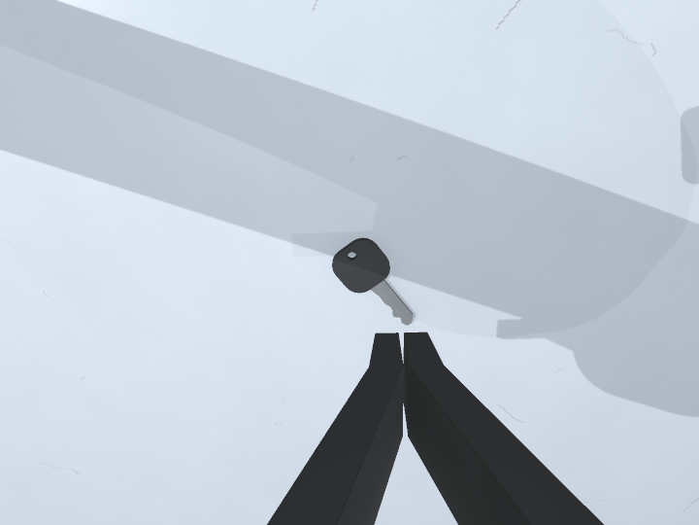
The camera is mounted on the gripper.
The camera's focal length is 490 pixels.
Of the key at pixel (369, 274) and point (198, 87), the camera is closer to point (198, 87).
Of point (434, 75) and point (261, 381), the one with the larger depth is point (261, 381).
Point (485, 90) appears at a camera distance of 8 in.
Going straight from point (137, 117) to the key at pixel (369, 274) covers 5 in.
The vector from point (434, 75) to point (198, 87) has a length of 4 in.
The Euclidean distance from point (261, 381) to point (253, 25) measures 7 in.
